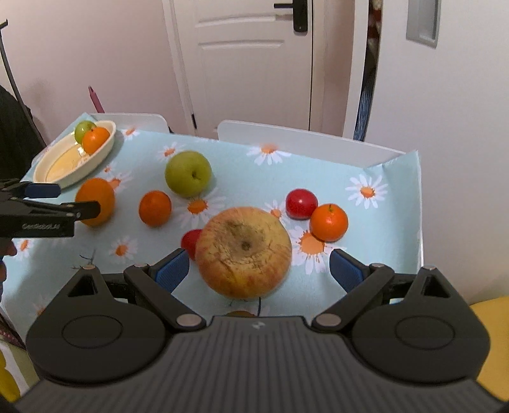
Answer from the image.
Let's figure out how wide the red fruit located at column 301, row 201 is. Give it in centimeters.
3.3
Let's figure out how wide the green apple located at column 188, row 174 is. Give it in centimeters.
5.3
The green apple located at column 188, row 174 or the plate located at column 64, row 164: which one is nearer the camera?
green apple
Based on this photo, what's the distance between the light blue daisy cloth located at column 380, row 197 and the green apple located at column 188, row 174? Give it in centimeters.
21.9
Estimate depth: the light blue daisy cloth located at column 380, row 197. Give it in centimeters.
25.0
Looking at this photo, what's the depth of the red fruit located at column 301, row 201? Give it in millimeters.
232
